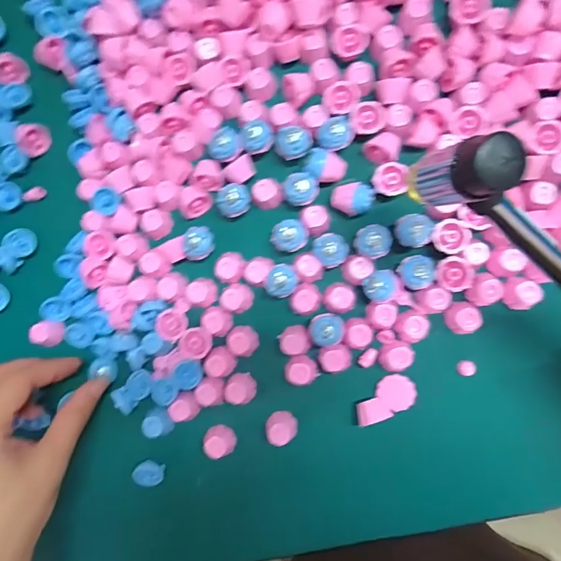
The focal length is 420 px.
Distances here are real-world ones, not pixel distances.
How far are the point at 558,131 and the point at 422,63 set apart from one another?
0.296 feet

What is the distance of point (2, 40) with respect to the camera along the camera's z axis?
30.5 centimetres

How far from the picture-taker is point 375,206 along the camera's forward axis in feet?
0.90

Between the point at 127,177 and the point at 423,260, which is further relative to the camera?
the point at 127,177

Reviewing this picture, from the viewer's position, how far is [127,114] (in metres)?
0.28

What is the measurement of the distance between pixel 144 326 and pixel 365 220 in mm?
164

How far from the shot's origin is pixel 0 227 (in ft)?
1.01

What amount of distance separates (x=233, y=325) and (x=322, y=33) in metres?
0.20

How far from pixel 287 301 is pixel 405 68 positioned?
16.5 centimetres

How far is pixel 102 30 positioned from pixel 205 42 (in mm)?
70

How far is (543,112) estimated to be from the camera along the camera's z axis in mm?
251

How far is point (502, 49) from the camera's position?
9.98 inches

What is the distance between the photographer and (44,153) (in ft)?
1.00

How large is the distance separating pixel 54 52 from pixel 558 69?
327 millimetres

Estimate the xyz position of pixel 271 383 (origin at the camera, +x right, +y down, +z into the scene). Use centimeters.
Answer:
(-0.6, 7.0, 28.1)

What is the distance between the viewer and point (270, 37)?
0.880 feet

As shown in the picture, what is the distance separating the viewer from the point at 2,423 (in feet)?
0.75

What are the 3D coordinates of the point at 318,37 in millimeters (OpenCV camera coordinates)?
(24, -157, 268)

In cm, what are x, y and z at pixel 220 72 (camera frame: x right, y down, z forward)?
(-4.0, -13.8, 27.5)

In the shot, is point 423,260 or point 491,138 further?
point 423,260
